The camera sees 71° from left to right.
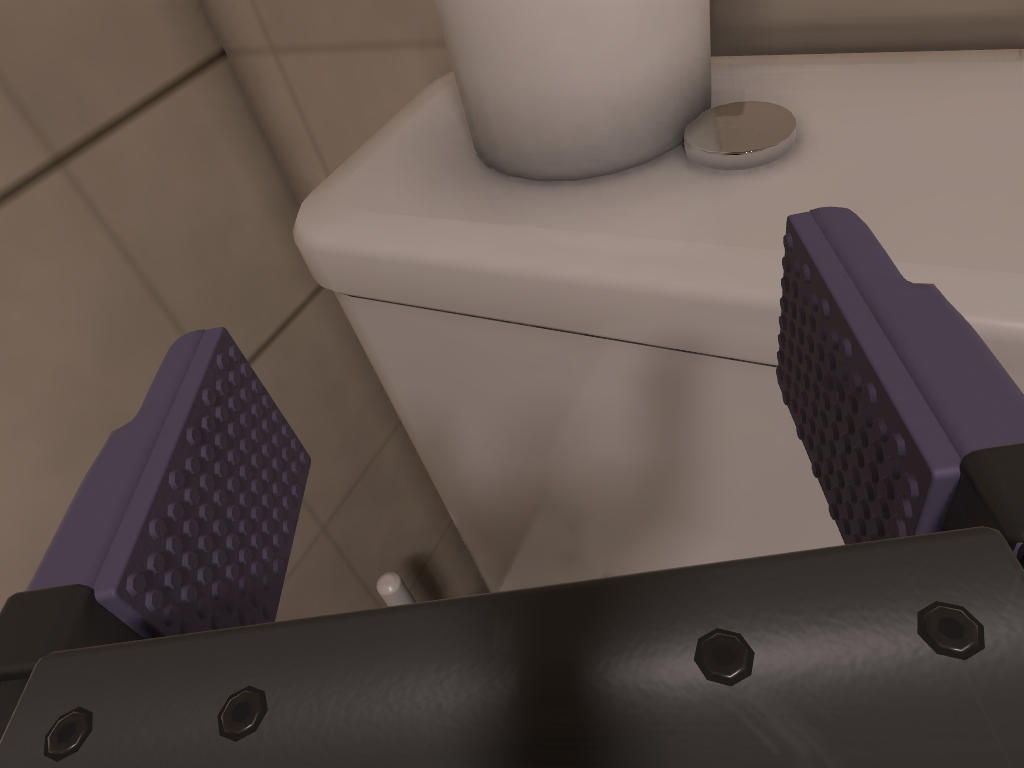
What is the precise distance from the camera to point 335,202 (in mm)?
323

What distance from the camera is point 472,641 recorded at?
6.5 cm

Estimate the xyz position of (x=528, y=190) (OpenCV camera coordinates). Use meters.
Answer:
(0.007, -0.079, 0.292)

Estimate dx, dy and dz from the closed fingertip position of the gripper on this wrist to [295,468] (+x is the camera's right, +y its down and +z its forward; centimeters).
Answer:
(-4.3, 2.2, 0.9)

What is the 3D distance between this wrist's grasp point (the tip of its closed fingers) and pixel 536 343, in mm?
165

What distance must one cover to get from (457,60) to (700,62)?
3.75 inches

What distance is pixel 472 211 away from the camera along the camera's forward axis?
29.0cm

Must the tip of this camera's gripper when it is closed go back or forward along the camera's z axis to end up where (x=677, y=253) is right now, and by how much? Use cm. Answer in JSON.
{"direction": "forward", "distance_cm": 11.2}

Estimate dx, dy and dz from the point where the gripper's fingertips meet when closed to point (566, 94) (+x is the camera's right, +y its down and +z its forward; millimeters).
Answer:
(20, -101, 132)

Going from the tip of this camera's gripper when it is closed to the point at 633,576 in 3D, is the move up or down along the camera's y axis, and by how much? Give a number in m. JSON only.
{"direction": "down", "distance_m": 0.023}

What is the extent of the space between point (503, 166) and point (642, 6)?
0.08 metres

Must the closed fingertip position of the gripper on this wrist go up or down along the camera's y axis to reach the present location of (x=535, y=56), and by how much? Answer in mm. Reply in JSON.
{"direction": "up", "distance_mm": 112}

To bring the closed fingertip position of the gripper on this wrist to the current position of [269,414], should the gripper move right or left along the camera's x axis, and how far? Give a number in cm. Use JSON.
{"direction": "left", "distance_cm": 4.6}

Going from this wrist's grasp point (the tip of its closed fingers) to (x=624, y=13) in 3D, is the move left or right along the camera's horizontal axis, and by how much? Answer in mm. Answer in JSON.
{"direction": "right", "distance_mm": 38}

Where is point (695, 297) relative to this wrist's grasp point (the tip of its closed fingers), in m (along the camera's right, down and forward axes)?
(0.060, -0.023, 0.105)

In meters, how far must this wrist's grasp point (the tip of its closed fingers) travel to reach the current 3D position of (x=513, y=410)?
0.21

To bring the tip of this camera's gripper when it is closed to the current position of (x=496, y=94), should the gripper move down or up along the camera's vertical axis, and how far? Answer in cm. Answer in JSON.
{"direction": "up", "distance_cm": 10.6}

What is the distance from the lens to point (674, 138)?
285mm

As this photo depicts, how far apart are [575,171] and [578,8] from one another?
2.38 inches

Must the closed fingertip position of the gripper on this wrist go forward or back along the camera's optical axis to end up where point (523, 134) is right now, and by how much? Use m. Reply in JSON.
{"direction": "forward", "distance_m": 0.149}
